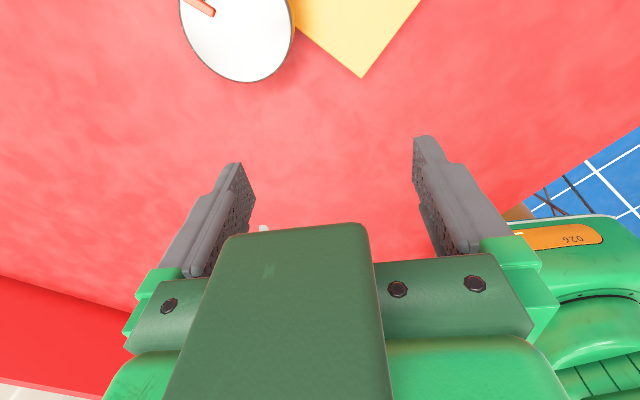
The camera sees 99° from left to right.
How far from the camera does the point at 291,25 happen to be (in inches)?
10.30

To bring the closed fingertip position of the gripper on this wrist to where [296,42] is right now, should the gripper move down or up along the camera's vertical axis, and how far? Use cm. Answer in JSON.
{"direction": "up", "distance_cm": 16.2}

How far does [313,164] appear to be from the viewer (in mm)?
412

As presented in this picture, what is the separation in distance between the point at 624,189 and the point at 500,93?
1609 millimetres

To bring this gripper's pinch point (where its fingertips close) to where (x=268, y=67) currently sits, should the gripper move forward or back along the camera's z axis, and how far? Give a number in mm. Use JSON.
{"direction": "forward", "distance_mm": 128}

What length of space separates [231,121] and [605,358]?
1.962 ft

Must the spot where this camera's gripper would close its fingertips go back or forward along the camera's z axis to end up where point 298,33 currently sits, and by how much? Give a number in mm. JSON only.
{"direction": "forward", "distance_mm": 147}

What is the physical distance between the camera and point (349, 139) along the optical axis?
384mm

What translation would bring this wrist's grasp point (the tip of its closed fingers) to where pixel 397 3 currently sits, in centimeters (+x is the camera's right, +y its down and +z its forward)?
(7.5, -18.3, 12.0)

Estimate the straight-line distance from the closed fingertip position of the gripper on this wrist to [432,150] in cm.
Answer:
5.7

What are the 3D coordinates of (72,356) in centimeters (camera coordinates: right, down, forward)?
(-55.5, 35.1, 61.1)

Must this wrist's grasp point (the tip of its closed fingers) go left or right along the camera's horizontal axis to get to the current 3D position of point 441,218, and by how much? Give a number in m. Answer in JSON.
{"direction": "right", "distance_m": 0.044}

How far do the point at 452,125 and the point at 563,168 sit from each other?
0.637 feet

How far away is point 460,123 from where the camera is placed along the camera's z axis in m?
0.36

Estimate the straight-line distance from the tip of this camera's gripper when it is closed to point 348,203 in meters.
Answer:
0.31

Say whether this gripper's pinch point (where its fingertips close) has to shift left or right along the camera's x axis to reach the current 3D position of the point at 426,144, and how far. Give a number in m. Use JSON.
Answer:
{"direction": "right", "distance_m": 0.048}

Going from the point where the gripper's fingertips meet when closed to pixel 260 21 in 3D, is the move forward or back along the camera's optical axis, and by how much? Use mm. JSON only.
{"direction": "forward", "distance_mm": 102}

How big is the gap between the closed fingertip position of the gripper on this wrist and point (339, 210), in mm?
316

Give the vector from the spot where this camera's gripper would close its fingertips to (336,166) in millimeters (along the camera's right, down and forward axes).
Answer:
(21, -34, 256)

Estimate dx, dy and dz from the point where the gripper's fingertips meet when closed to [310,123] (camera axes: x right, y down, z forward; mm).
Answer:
(-17, -87, 214)
